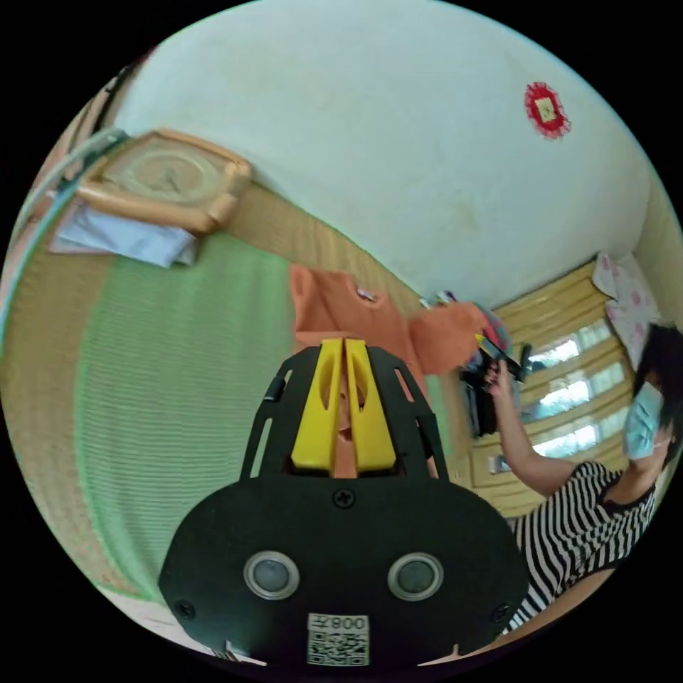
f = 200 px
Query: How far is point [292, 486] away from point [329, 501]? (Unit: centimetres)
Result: Approximately 1.2 centimetres.
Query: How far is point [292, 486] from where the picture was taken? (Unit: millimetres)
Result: 49 millimetres, roughly.
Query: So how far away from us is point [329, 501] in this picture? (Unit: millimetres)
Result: Approximately 46 millimetres.
